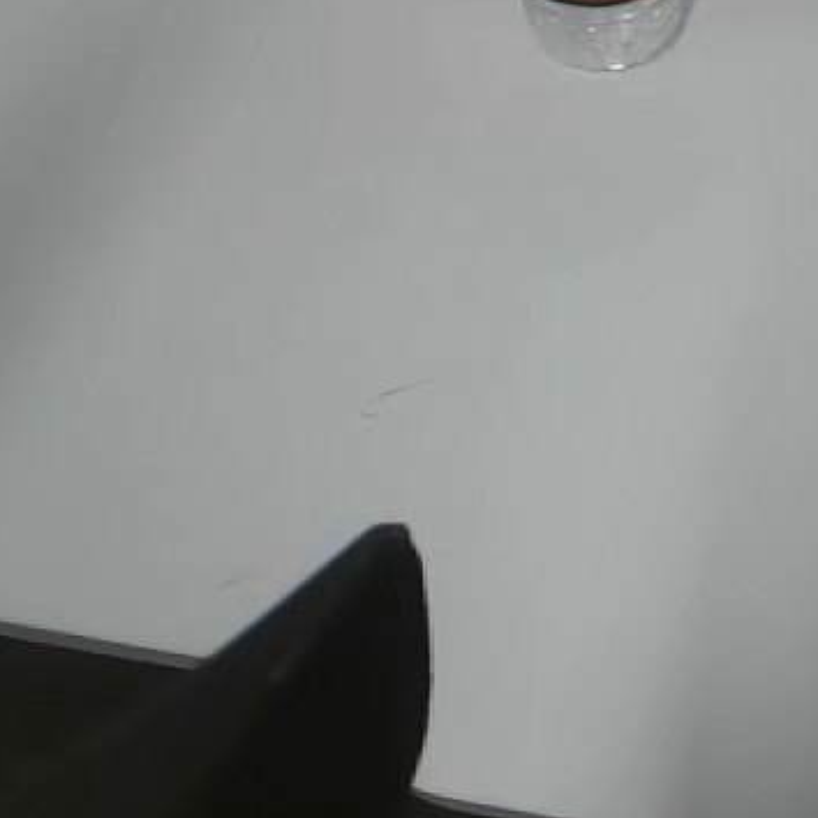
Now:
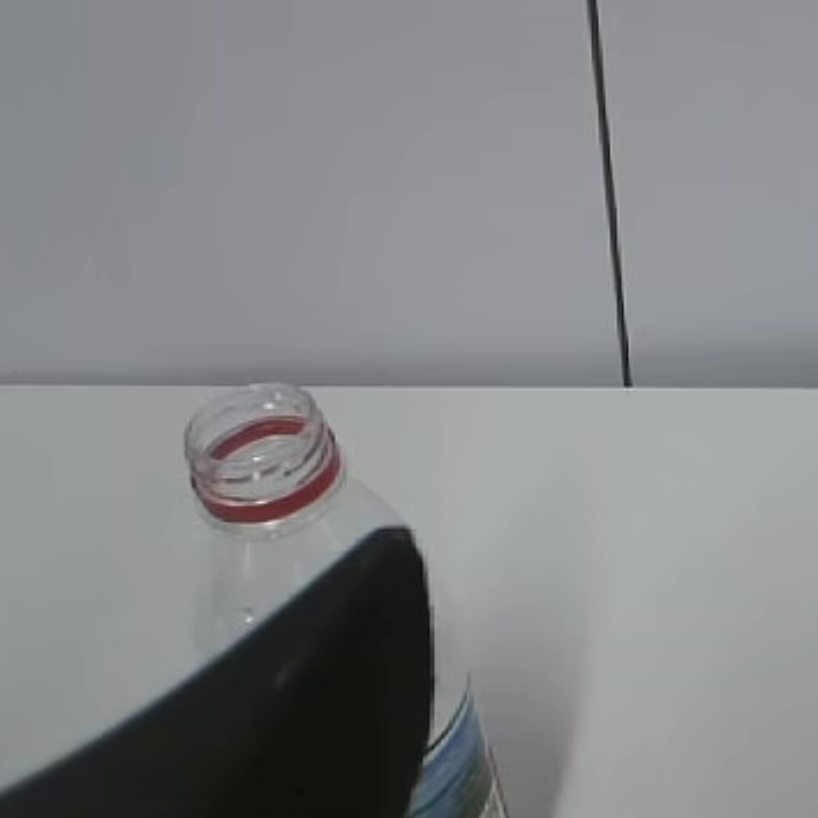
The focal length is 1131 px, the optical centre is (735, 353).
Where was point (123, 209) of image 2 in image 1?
out of view
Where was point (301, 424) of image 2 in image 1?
out of view
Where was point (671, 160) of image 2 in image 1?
out of view
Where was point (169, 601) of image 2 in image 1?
out of view
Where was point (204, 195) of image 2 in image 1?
out of view
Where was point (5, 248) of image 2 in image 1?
out of view
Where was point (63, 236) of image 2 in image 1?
out of view
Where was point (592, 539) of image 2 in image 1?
out of view
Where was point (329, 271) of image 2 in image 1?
out of view
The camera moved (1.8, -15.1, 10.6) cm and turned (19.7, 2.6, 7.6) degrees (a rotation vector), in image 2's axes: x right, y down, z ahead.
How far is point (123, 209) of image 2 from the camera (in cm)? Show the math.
Same point in image 1: out of view, so can't triangulate
Depth ≈ 59.9 cm
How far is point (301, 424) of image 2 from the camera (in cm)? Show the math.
Same point in image 1: out of view, so can't triangulate
Depth ≈ 26.4 cm
